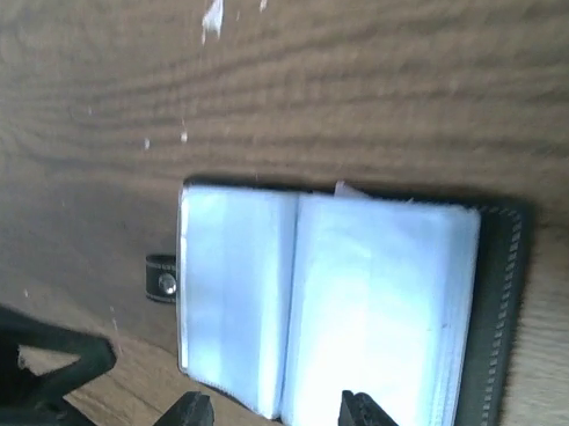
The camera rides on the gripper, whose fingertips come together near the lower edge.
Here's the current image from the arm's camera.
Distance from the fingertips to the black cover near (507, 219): 9.0 centimetres.
